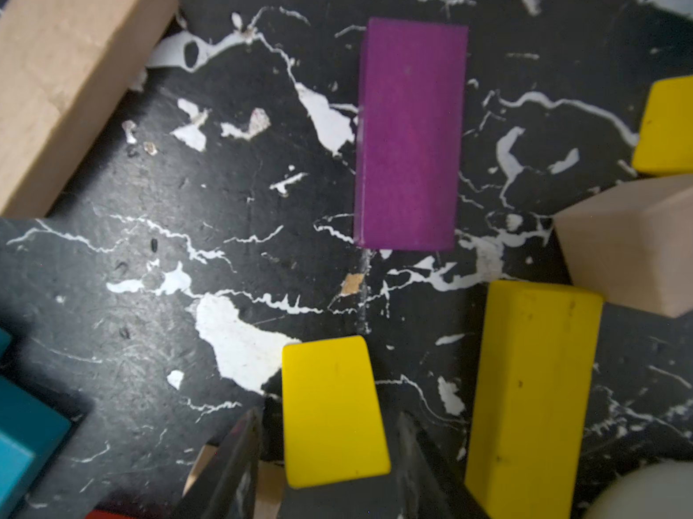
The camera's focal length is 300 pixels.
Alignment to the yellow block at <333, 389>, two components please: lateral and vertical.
right: 1 millimeter and up: 17 millimeters
